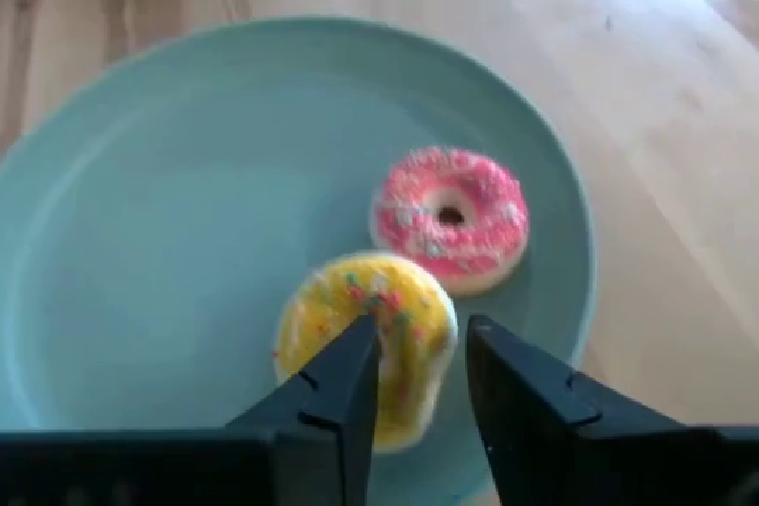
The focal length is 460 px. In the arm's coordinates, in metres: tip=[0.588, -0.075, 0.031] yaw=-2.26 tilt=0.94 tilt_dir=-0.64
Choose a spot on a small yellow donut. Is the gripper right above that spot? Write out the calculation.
Small yellow donut: pixel (409, 312)
Going straight down, the gripper lands at: (428, 332)
Gap right in the picture: about -0.003 m
Gap up in the picture: about 0.002 m
Picture right, in the arm's axes = (cos(yaw), sin(yaw)) = (cos(-2.26), sin(-2.26)) = (-0.636, -0.772)
Picture up, in the arm's axes = (-sin(yaw), cos(yaw)) = (0.772, -0.636)
Move = gap right * picture right + gap up * picture up = -0.003 * (-0.636, -0.772) + 0.002 * (0.772, -0.636) = (0.003, 0.001) m
New position = tip + move = (0.588, -0.075) + (0.003, 0.001) = (0.591, -0.074) m
Distance to move = sqrt(0.003^2 + 0.001^2) = 0.003 m
Lined up (within 0.02 m)? 0.003 < 0.02, so yes
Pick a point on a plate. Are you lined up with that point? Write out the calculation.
Plate: pixel (137, 211)
Going straight down, the gripper lands at: (428, 332)
Gap right in the picture: about -0.095 m
Gap up in the picture: about 0.053 m
Picture right, in the arm's axes = (cos(yaw), sin(yaw)) = (cos(-2.26), sin(-2.26)) = (-0.636, -0.772)
Picture up, in the arm's axes = (-sin(yaw), cos(yaw)) = (0.772, -0.636)
Move = gap right * picture right + gap up * picture up = -0.095 * (-0.636, -0.772) + 0.053 * (0.772, -0.636) = (0.101, 0.040) m
New position = tip + move = (0.588, -0.075) + (0.101, 0.040) = (0.689, -0.035) m
Distance to move = sqrt(0.101^2 + 0.040^2) = 0.109 m
Lined up (within 0.02 m)? 0.109 >= 0.02, so no
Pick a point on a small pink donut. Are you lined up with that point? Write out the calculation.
Small pink donut: pixel (450, 219)
Going straight down, the gripper lands at: (428, 332)
Gap right in the picture: about 0.009 m
Gap up in the picture: about 0.039 m
Picture right, in the arm's axes = (cos(yaw), sin(yaw)) = (cos(-2.26), sin(-2.26)) = (-0.636, -0.772)
Picture up, in the arm's axes = (-sin(yaw), cos(yaw)) = (0.772, -0.636)
Move = gap right * picture right + gap up * picture up = 0.009 * (-0.636, -0.772) + 0.039 * (0.772, -0.636) = (0.024, -0.032) m
New position = tip + move = (0.588, -0.075) + (0.024, -0.032) = (0.612, -0.107) m
Distance to move = sqrt(0.024^2 + (-0.032)^2) = 0.040 m
Lined up (within 0.02 m)? 0.040 >= 0.02, so no
